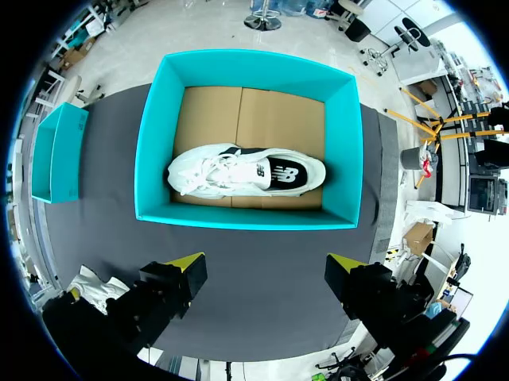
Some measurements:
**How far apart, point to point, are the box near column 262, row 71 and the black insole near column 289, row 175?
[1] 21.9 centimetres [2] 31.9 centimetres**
1

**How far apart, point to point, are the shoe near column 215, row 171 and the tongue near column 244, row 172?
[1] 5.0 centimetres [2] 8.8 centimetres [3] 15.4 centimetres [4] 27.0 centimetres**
1

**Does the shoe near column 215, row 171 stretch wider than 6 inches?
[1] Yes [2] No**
2

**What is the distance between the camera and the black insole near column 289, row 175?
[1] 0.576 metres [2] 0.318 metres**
2

